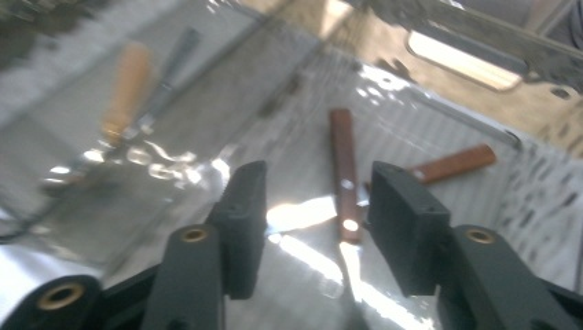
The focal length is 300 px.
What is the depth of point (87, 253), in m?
0.152
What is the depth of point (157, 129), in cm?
14.8
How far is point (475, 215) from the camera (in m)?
0.204
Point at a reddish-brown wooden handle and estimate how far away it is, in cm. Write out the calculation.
Location: (341, 117)
Opposite edges: (339, 109), (351, 243)
Apparent size = sqrt((351 - 339)**2 + (243 - 109)**2) = 135 px
Real size ~ 9.5 cm
Depth = focal length * real size / apparent size = 300 * 9.5 / 135 = 21.1 cm
